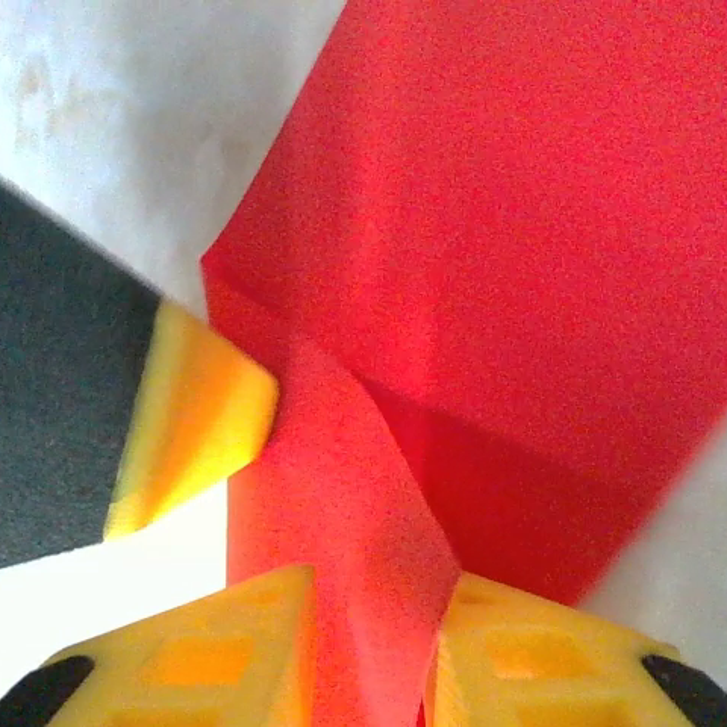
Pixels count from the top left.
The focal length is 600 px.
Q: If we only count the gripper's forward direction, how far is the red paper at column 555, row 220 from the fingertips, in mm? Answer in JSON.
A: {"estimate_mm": 24}
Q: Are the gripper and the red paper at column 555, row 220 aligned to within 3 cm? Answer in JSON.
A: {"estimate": false}
